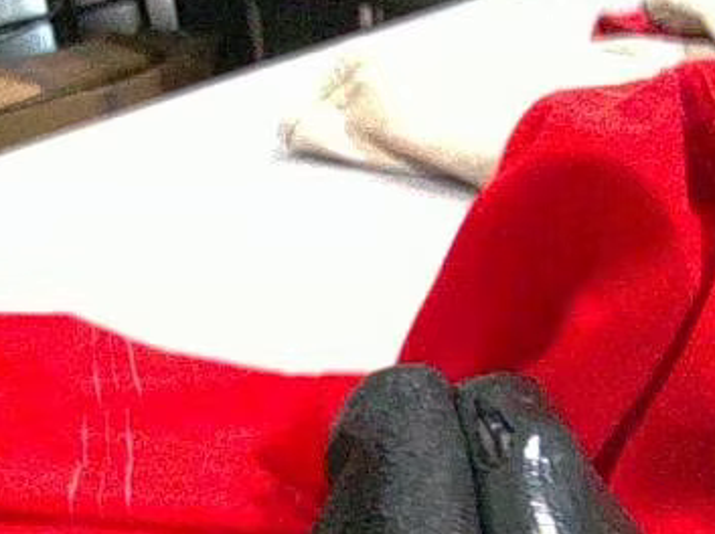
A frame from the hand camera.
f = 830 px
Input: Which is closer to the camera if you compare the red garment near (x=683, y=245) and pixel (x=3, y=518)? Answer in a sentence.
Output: When the red garment near (x=683, y=245) and pixel (x=3, y=518) are compared by distance to the camera, the closer is the red garment near (x=683, y=245).
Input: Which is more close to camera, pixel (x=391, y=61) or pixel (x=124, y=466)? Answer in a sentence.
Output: Weighing pixel (x=391, y=61) against pixel (x=124, y=466) for camera distance, the nearer is pixel (x=124, y=466).
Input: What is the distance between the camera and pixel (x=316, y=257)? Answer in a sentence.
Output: In this image, the depth of pixel (x=316, y=257) is roughly 41.6cm.
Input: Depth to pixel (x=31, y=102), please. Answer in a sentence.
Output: Seen from the camera, pixel (x=31, y=102) lies at a depth of 119.8cm.
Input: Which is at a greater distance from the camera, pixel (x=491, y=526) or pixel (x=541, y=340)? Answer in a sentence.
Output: Comparing pixel (x=541, y=340) and pixel (x=491, y=526), the more distant object is pixel (x=541, y=340).
